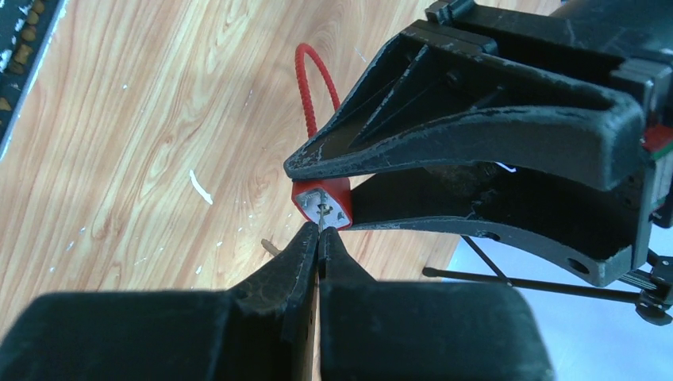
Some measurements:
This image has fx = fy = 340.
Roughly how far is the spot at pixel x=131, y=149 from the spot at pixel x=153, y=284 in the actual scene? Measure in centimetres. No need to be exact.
Approximately 11 cm.

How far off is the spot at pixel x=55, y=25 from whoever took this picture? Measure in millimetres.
Estimated at 171 mm.

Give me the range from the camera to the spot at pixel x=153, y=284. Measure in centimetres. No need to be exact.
Depth: 25 cm.

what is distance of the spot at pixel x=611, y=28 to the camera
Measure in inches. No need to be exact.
The depth is 4 in.

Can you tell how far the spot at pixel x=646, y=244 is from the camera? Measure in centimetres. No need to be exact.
It's roughly 11 cm from the lens.

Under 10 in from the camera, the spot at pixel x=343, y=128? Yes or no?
Yes.

